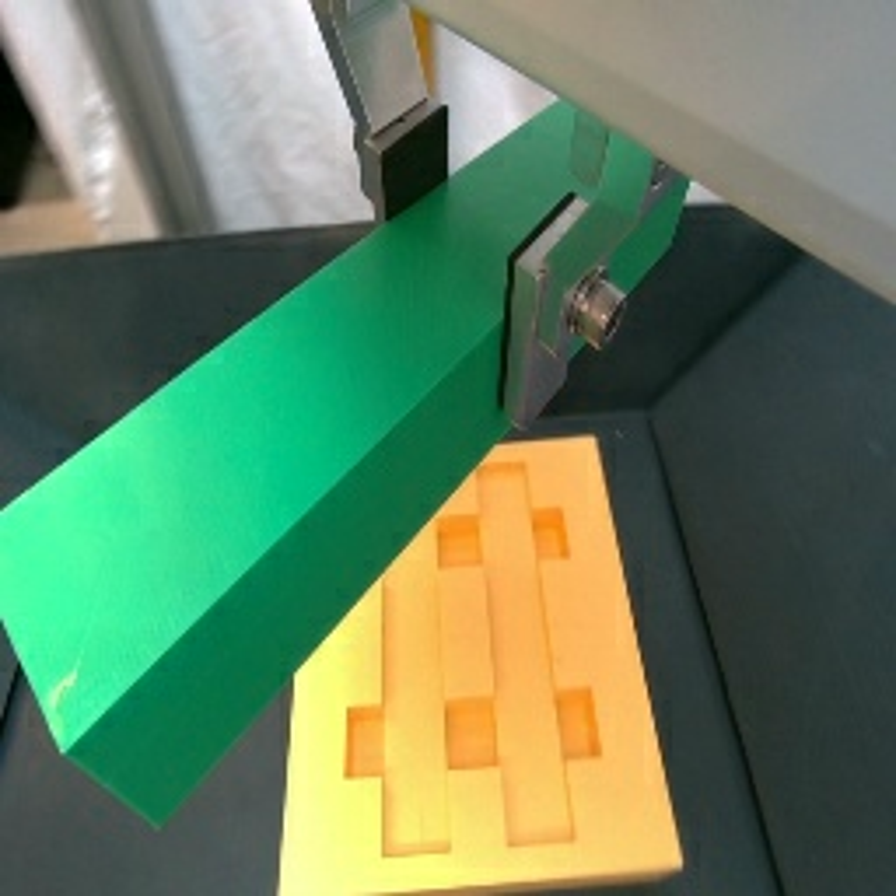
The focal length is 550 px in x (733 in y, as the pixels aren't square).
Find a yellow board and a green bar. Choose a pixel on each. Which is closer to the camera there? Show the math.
Yellow board: at (481, 719), depth ≈ 35.8 cm
Green bar: at (176, 575), depth ≈ 9.8 cm
Depths: 9.8 < 35.8
Closer: green bar
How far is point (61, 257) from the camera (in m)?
0.402
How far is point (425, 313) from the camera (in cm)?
13.5
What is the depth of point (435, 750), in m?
0.346
